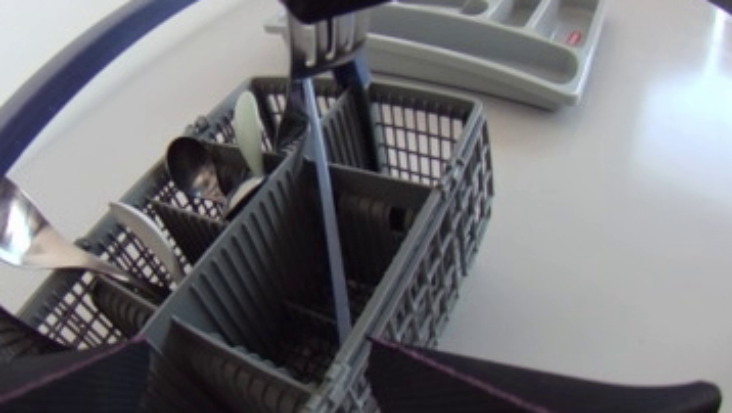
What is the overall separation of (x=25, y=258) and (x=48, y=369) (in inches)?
5.82

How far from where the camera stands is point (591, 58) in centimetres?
42.1

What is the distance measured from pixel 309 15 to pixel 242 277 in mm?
128

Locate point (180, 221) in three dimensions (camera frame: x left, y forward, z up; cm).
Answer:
(9.2, 21.9, -0.7)

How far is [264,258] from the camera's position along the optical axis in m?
0.208

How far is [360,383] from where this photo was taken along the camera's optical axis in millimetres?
151

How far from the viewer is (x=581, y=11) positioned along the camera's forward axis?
0.531 m

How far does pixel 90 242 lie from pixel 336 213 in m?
0.124

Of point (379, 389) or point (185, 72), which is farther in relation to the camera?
point (185, 72)

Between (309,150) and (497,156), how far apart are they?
206 mm

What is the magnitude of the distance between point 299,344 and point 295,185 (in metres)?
0.087

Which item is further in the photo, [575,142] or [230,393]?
[575,142]

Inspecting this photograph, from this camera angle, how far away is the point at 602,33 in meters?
0.504

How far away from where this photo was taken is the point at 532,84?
1.255 feet

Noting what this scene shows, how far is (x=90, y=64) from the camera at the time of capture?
107 millimetres

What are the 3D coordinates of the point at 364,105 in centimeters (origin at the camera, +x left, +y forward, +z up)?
(-0.1, 25.5, 5.6)

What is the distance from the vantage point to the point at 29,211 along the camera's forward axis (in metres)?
0.173

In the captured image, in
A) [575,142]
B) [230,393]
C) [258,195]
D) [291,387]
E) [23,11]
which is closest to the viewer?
[291,387]

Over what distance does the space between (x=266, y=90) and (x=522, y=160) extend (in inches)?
8.29

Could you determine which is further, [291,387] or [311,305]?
[311,305]

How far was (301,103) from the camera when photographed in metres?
0.223

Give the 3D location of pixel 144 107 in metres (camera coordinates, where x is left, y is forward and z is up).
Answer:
(0.286, 0.550, 0.135)

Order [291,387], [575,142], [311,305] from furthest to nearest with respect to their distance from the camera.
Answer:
[575,142]
[311,305]
[291,387]
